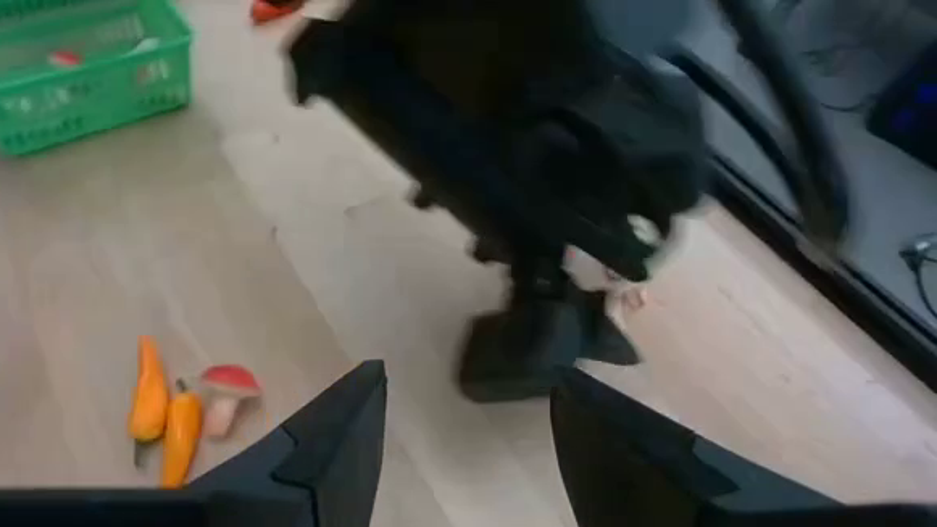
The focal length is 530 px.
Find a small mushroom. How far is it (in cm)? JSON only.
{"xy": [229, 381], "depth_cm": 25.5}
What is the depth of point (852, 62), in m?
2.134
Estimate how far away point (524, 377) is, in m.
0.203
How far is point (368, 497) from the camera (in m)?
0.087
